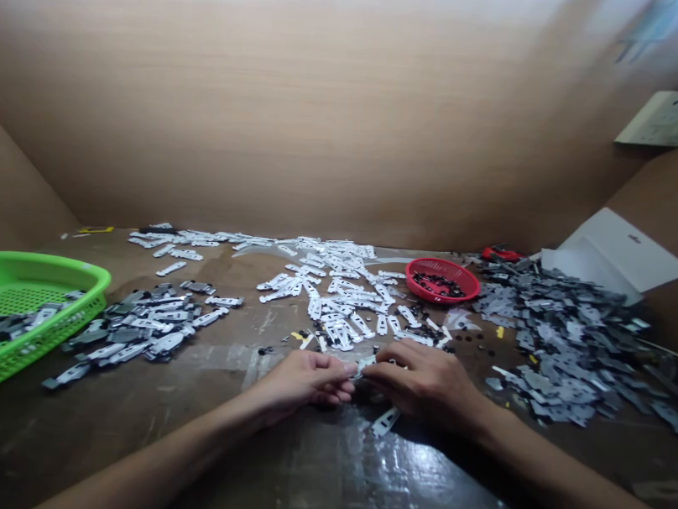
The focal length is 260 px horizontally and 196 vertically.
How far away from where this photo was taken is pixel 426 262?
1.951 ft

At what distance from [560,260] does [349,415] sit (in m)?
0.64

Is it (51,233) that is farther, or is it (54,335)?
(51,233)

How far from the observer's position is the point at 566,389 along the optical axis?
350mm

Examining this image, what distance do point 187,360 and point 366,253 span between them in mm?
442

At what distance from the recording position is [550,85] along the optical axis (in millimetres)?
430

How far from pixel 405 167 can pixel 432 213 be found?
154 millimetres

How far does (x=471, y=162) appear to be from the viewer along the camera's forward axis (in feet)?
1.69

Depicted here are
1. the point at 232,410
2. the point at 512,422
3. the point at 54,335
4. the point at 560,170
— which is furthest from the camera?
the point at 560,170

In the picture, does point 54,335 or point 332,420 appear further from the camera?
point 54,335

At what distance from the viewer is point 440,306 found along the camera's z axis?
1.633ft

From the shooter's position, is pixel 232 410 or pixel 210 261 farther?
pixel 210 261

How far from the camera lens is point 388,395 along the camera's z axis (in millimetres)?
290

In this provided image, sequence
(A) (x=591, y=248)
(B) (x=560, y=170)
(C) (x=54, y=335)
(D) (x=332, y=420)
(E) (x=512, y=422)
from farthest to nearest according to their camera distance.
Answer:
(A) (x=591, y=248)
(B) (x=560, y=170)
(C) (x=54, y=335)
(D) (x=332, y=420)
(E) (x=512, y=422)

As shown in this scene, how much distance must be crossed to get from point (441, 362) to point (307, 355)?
0.515 feet

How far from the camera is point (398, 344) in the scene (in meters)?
0.30

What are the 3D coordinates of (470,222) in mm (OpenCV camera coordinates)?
(303, -99, 620)

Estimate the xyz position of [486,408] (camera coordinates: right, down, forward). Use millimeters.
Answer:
(151, 210, 269)

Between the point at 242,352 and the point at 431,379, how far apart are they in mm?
261

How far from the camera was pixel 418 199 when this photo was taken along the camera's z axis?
22.86 inches

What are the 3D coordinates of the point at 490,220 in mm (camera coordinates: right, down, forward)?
(345, -104, 614)

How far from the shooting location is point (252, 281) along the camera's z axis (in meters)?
0.51

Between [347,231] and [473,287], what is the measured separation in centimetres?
31.9
